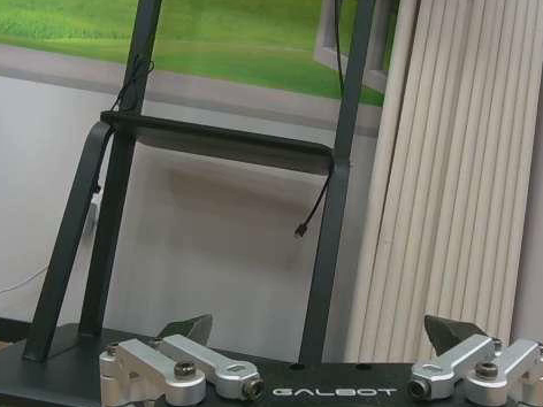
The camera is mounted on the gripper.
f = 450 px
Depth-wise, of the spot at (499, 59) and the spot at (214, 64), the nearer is the spot at (499, 59).
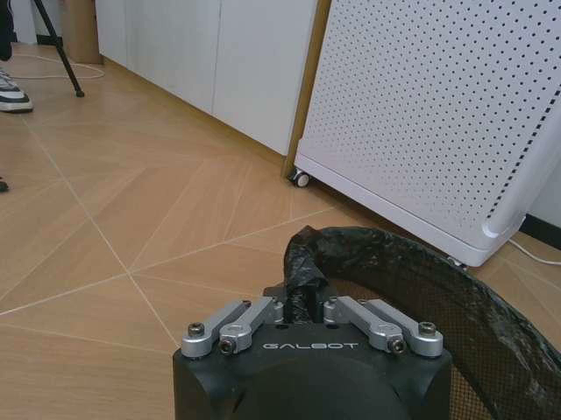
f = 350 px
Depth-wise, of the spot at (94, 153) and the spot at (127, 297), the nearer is the spot at (127, 297).
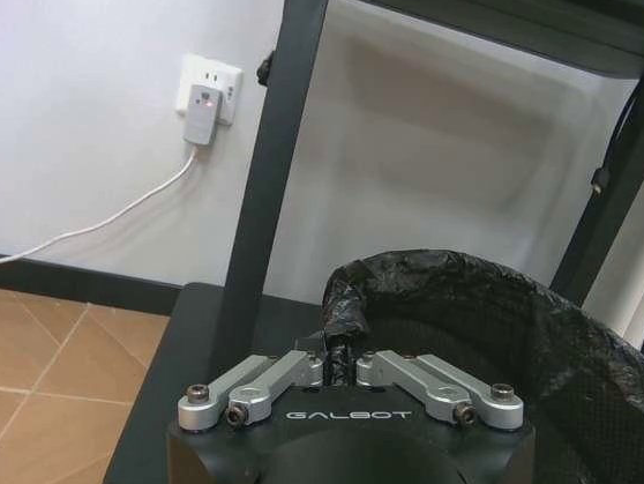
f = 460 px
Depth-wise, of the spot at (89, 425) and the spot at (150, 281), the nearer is the spot at (89, 425).
